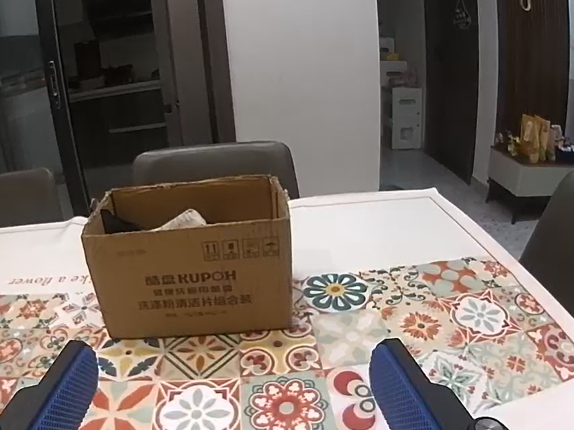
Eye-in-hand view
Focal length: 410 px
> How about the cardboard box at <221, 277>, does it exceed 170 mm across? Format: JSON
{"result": true}
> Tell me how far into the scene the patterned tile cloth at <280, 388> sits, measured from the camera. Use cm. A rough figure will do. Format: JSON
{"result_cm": 41}
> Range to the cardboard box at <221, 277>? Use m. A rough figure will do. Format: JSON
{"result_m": 0.45}
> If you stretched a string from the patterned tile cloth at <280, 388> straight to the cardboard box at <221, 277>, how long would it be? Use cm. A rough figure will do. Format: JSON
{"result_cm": 14}
